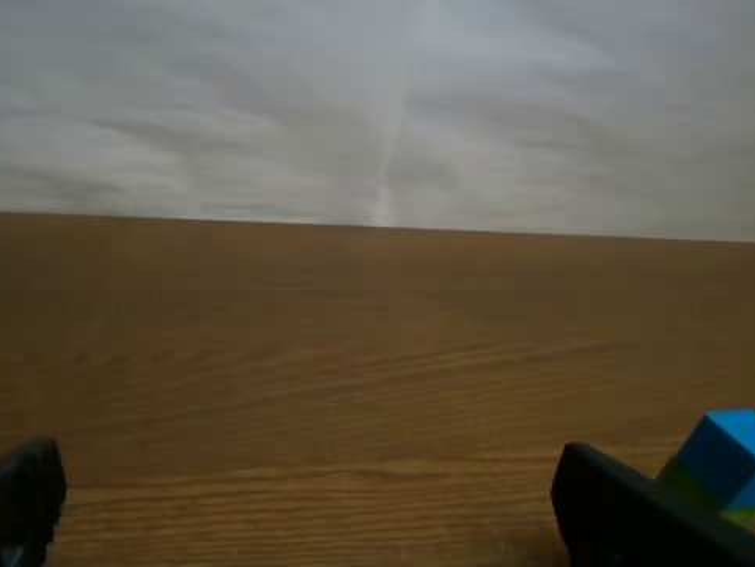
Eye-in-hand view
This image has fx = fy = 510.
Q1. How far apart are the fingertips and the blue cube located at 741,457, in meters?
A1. Roughly 0.204 meters.

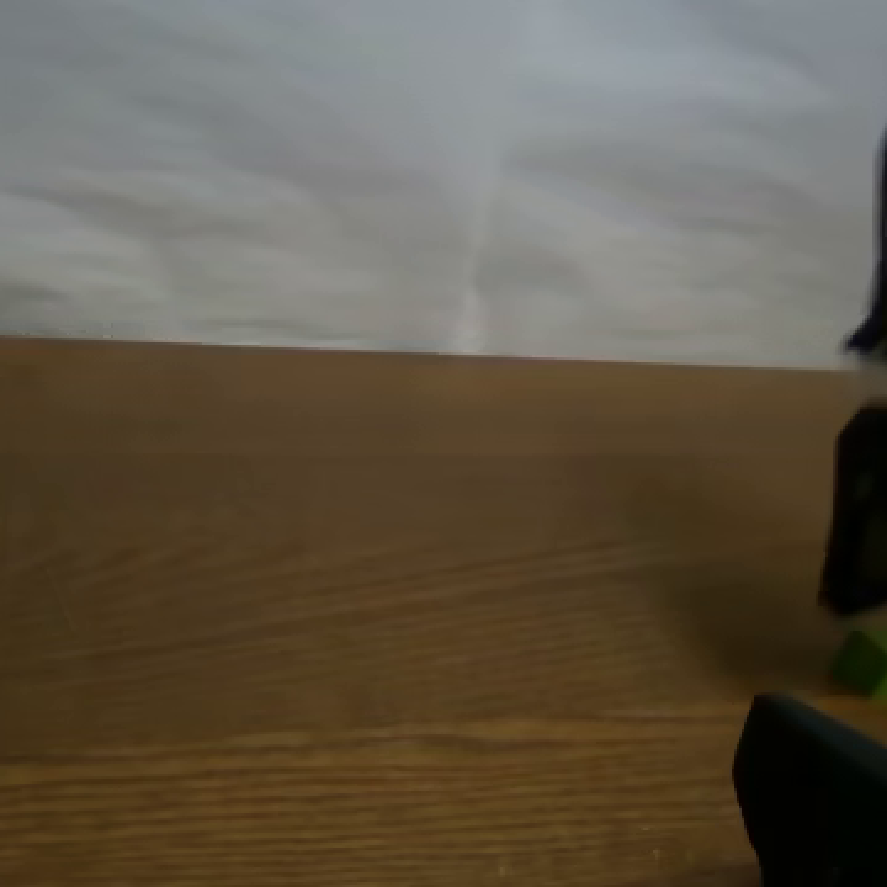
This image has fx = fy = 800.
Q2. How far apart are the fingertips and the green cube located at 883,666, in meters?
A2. Roughly 0.380 meters.

